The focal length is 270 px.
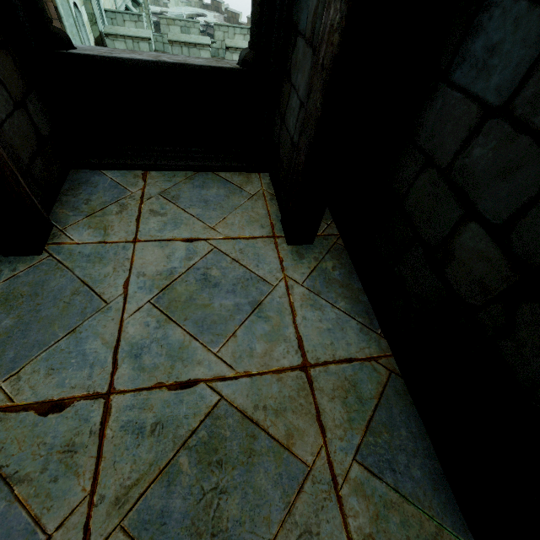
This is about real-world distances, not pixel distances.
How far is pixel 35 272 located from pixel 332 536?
98.1 inches

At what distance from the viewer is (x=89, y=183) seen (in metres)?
2.63

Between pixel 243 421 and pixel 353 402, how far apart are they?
699 millimetres

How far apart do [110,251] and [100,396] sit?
113cm

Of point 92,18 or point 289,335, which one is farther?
point 92,18

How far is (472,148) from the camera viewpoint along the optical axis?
4.19 ft

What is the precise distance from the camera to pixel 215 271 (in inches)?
86.5

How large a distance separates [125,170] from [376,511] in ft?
11.2

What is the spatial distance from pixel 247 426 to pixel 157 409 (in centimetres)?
53

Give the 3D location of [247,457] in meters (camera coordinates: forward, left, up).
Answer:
(1.47, 0.12, -1.02)

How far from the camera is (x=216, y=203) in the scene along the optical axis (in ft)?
8.84

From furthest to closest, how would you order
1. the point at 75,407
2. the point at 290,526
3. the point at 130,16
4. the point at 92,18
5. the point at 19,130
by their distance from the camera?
the point at 130,16
the point at 92,18
the point at 19,130
the point at 75,407
the point at 290,526

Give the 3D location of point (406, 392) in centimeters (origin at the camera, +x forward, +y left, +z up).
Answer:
(180, -91, -82)

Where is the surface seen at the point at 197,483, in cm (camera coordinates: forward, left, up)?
(138, 37, -109)

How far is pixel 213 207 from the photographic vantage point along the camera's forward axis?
2658 mm

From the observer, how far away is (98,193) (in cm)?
257

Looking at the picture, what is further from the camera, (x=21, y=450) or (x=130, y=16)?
(x=130, y=16)

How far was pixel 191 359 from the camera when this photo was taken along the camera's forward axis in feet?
5.74

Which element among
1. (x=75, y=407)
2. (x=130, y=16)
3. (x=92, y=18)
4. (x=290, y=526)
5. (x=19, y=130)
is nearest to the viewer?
(x=290, y=526)

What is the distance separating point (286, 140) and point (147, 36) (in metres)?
15.6

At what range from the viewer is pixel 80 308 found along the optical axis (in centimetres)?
186

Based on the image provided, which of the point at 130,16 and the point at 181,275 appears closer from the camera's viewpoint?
the point at 181,275

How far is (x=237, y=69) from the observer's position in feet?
7.92
